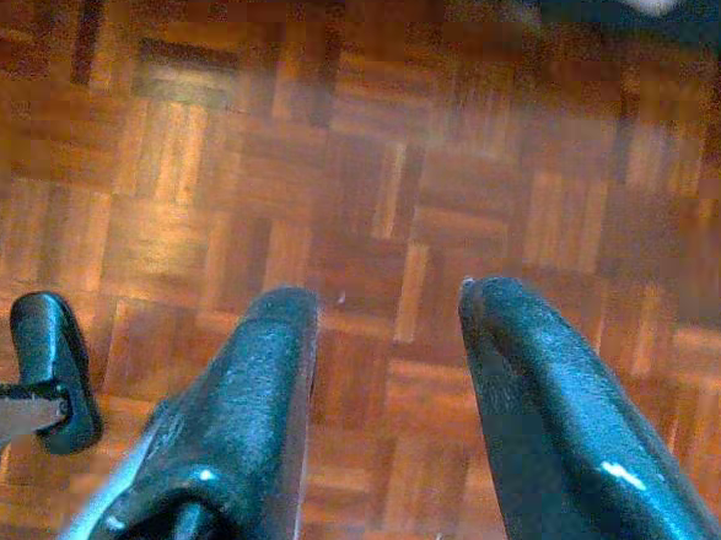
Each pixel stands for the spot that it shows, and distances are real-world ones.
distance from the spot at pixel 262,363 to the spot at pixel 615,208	76 centimetres
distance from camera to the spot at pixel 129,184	64 centimetres
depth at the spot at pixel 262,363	6 centimetres
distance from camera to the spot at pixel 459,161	68 centimetres
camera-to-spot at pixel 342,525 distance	69 centimetres
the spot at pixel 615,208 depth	71 centimetres
